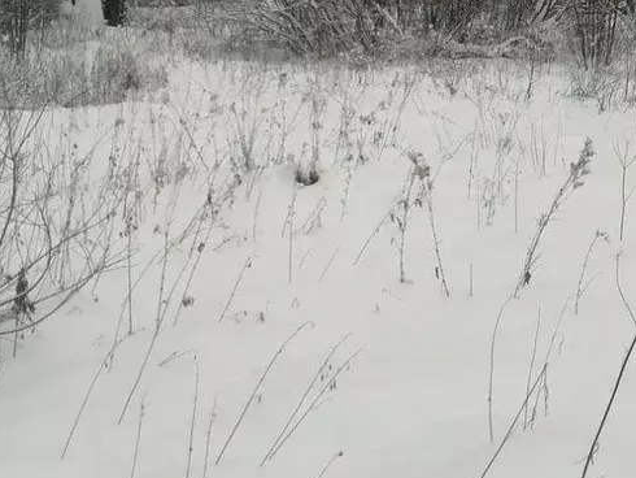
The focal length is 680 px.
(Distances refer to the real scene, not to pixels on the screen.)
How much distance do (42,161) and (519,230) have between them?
10.2 feet

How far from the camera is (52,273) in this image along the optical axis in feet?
11.0

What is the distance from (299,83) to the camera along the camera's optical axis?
9.37 metres

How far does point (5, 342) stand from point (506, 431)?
192cm

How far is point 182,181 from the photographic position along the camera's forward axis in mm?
4924

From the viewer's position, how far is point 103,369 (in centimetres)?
267

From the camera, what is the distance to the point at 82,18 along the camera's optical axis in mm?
18351

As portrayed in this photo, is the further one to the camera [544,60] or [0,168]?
[544,60]

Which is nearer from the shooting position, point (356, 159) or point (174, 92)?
point (356, 159)

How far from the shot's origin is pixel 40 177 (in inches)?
187

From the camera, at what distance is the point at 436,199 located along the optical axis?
443cm

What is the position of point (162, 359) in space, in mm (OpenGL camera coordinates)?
(-546, -435, -2741)

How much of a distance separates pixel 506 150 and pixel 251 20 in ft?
34.9

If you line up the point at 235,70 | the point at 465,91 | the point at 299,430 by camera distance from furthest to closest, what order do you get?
the point at 235,70 → the point at 465,91 → the point at 299,430

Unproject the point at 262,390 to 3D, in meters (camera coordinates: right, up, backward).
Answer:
(-0.17, -0.52, -2.51)

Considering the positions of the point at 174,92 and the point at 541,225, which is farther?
the point at 174,92

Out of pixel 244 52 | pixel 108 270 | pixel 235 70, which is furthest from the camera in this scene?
pixel 244 52

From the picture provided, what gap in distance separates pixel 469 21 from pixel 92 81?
24.7 feet

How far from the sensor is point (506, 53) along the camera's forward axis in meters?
12.4

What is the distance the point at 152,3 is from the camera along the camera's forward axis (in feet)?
120

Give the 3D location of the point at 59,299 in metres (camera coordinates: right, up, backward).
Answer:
(-1.07, -0.24, -3.24)

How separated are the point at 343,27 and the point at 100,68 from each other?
5.19 meters

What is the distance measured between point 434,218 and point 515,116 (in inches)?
104
